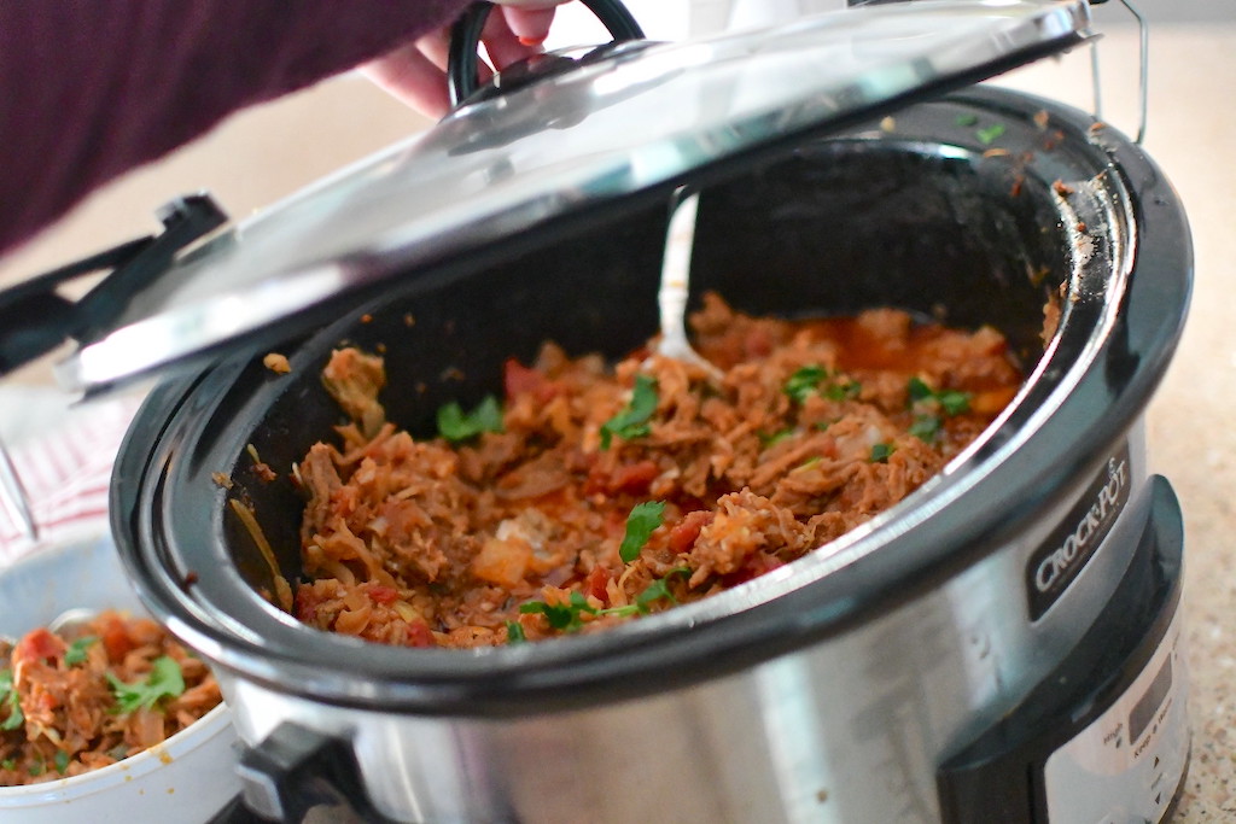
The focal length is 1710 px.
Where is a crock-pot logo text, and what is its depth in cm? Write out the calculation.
Pixel: (1078, 535)
Opposite edges: (1030, 612), (1127, 446)
Size in the image = sqrt((1127 - 1030)^2 + (612 - 446)^2) = 192 px
Actual size ≈ 6.0 cm
Distance from the camera = focal length * actual size / size in the image = 1710 * 6.0 / 192 = 53.4 cm
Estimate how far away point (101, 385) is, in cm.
48.9
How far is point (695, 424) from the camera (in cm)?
74.2
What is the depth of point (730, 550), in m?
0.589
